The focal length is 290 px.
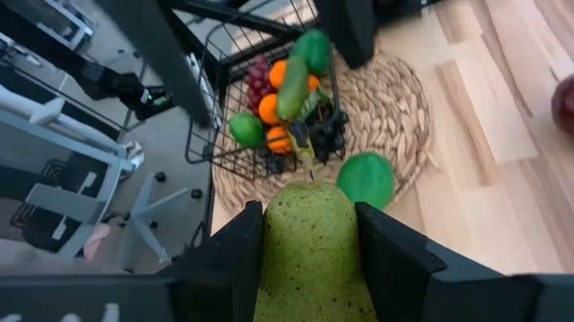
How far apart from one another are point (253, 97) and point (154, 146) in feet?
6.213

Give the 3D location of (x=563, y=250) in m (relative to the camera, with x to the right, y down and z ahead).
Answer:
(0.275, 0.089, 0.289)

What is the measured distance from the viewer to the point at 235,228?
81 millimetres

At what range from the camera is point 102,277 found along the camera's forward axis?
34mm

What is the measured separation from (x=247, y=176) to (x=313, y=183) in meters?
0.404

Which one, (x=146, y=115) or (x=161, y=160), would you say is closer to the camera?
(x=146, y=115)

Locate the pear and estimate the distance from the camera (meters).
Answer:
(312, 247), 0.085 meters

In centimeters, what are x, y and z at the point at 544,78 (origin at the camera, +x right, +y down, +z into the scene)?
(32.3, -10.4, 36.6)

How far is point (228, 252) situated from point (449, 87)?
447 mm

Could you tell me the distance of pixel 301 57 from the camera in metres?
0.443

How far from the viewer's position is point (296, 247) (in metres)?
0.086

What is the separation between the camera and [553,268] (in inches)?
11.26

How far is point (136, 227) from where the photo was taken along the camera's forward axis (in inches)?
63.78

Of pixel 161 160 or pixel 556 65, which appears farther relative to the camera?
pixel 161 160

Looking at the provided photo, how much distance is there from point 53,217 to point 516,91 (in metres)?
1.482

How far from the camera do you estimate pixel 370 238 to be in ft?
0.288

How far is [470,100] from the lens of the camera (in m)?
0.397

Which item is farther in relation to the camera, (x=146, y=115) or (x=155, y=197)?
(x=155, y=197)
